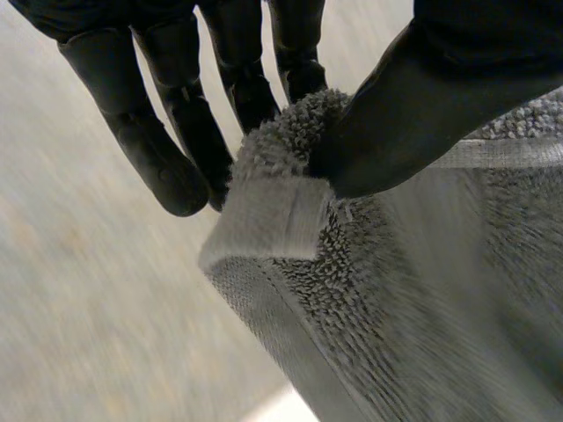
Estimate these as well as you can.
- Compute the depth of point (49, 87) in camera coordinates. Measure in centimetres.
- About 55.8cm.
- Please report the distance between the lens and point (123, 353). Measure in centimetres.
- About 53.2cm.
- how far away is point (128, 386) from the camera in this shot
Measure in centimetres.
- About 52.7cm.
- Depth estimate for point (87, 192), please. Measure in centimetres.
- About 55.1cm.
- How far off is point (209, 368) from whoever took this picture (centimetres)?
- About 56.8cm.
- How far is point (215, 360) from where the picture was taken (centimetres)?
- About 57.3cm.
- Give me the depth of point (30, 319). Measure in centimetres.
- About 50.1cm.
